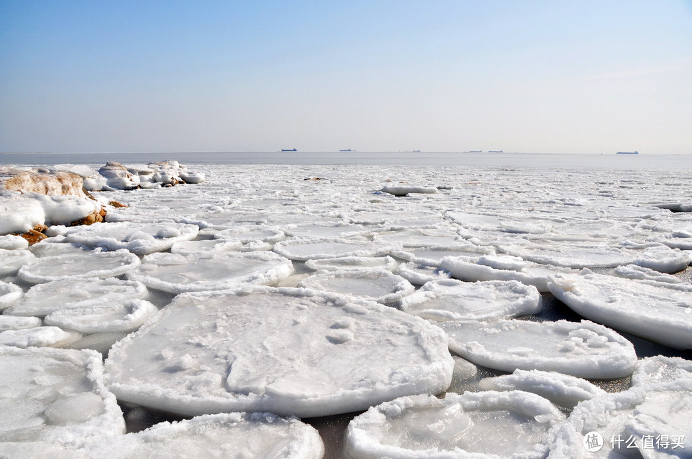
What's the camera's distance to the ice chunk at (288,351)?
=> ~11.4 feet.
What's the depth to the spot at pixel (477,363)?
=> ~11.2 feet.
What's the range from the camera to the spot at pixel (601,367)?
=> ~10.5 feet.
